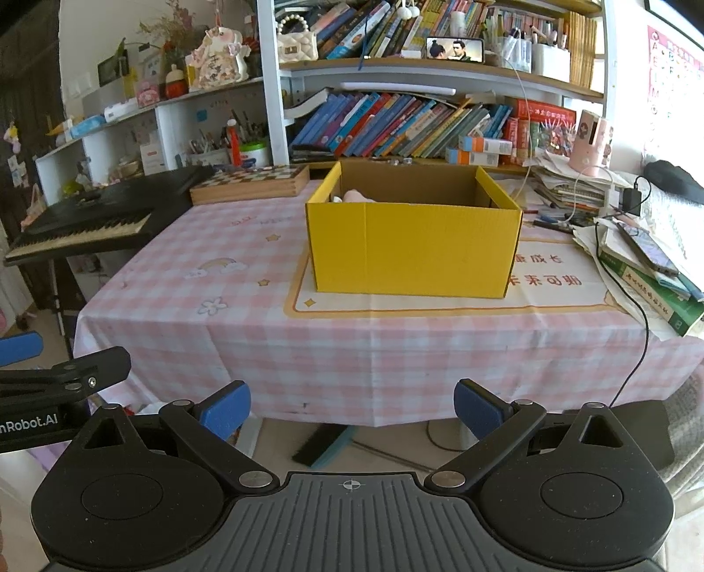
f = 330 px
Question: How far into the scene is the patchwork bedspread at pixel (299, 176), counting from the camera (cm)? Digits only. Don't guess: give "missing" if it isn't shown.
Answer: missing

